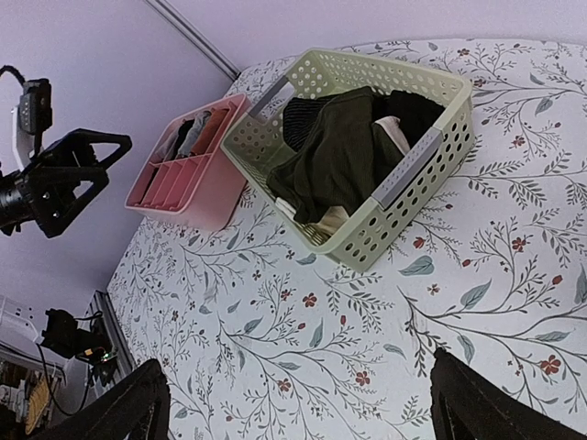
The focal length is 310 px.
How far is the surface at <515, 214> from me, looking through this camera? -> Roughly 23.4 centimeters.
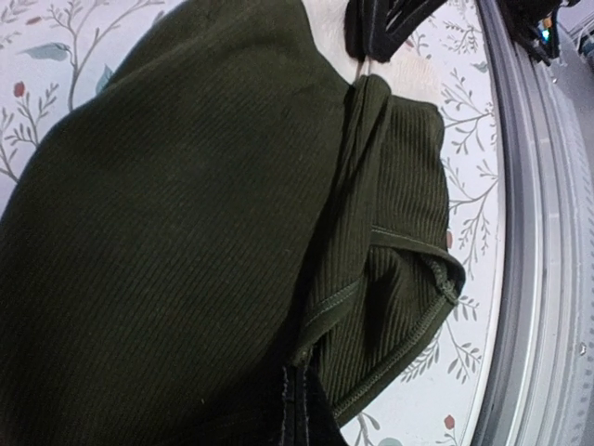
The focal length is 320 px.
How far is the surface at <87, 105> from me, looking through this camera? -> Roughly 9.1 centimeters.
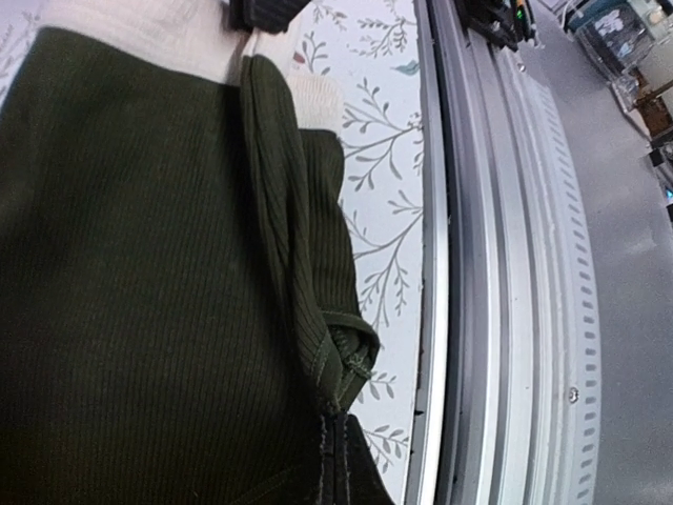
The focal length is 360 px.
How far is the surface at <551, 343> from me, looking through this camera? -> Roughly 18.1 centimeters.
